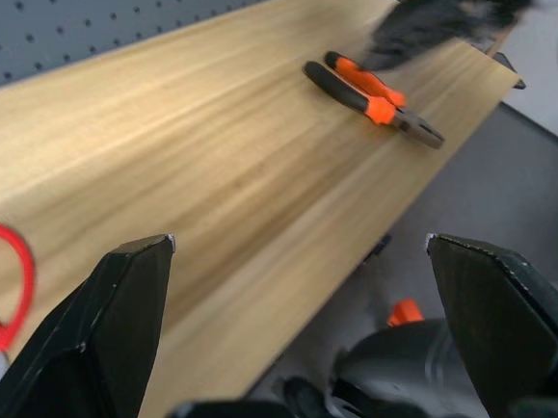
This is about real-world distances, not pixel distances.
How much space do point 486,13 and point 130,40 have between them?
0.293 m

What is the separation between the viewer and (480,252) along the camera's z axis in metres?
0.083

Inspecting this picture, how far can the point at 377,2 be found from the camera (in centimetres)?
54.3

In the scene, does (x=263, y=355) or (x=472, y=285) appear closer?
(x=472, y=285)

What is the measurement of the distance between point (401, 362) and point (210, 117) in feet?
1.032

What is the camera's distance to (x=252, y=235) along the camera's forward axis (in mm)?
265

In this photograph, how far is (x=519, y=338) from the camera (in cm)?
6.9

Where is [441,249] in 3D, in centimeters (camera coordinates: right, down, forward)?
(4.3, 1.1, 10.1)

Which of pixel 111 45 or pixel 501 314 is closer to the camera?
pixel 501 314

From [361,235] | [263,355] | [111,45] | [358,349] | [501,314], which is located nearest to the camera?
[501,314]

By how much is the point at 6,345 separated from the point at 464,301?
0.216 meters

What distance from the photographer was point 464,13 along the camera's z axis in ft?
0.790

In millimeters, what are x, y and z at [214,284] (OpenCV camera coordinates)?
(-41, 48, 238)

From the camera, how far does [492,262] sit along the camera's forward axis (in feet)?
0.257

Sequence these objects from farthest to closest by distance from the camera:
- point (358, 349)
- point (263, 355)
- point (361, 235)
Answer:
point (358, 349), point (361, 235), point (263, 355)

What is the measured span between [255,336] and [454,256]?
0.519 feet

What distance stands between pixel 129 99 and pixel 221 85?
3.30 inches

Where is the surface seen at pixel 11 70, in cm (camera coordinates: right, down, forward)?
(-20.6, -10.7, 28.6)

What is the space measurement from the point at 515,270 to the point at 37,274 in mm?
235

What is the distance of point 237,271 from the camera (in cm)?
24.7

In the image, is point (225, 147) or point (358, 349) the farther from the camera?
point (358, 349)

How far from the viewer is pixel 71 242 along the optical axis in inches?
9.11

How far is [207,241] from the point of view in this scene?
0.835 ft
